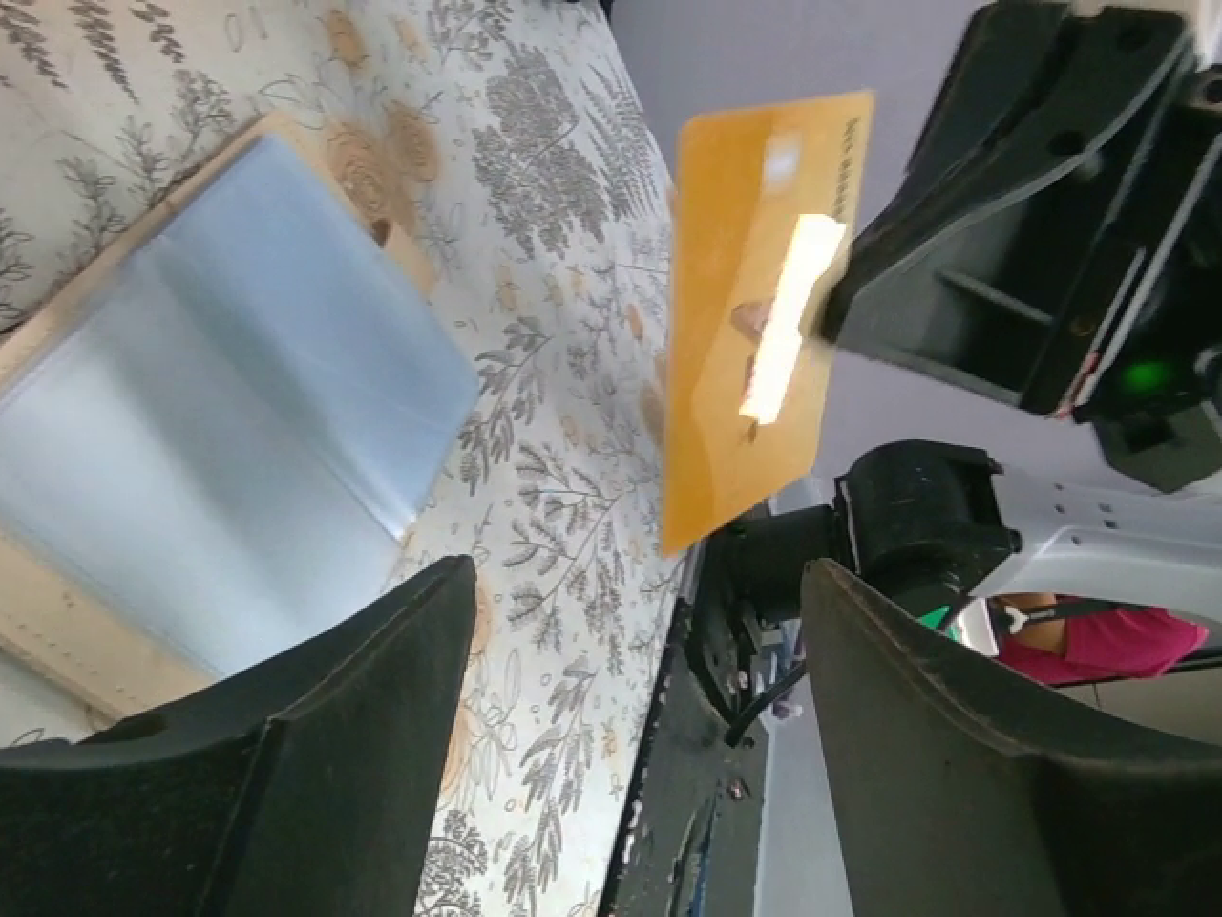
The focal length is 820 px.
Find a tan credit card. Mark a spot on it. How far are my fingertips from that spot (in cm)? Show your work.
Where the fingertips would meet: pixel (639, 571), depth ≈ 14.9 cm
Tan credit card: pixel (774, 161), depth ≈ 14.1 cm
Ahead = object depth - fingertip depth = 14.1 - 14.9 = -0.8 cm
Right of the fingertips ≈ 2.3 cm
Down from the fingertips ≈ -7.1 cm
Straight-line distance = sqrt(ahead^2 + right^2 + down^2) = sqrt((-0.8)^2 + 2.3^2 + (-7.1)^2) = 7.5 cm
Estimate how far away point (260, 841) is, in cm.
6.7
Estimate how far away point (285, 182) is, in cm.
23.0
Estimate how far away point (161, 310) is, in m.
0.184
